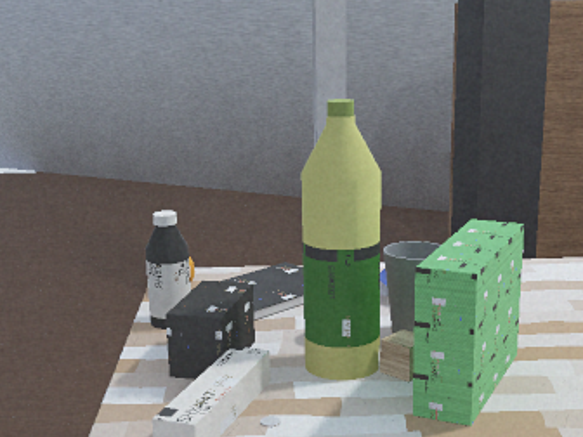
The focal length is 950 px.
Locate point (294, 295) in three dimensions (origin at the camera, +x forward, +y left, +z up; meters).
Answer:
(1.327, -0.004, -0.109)

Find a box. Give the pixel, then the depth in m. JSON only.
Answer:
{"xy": [210, 403], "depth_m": 0.936}

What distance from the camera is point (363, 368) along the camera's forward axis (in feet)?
3.545

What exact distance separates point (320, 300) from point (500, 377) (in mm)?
221

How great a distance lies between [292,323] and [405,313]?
6.44 inches

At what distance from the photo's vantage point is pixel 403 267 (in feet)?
3.799

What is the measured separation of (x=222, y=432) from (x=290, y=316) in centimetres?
34.8

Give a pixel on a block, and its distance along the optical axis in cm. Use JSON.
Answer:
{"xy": [398, 354], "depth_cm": 107.1}

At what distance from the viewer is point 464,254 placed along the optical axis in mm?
985

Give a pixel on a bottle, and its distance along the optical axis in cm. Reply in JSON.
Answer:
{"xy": [165, 267], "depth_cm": 122.7}

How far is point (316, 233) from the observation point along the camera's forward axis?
3.430ft

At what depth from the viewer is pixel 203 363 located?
1080mm

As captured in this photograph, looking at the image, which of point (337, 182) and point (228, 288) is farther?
point (228, 288)

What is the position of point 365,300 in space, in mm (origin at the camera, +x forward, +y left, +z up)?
(1062, -83, -93)

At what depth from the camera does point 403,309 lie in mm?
1178

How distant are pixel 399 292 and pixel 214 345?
9.81 inches

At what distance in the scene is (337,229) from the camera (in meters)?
1.034

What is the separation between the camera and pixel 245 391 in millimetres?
1007
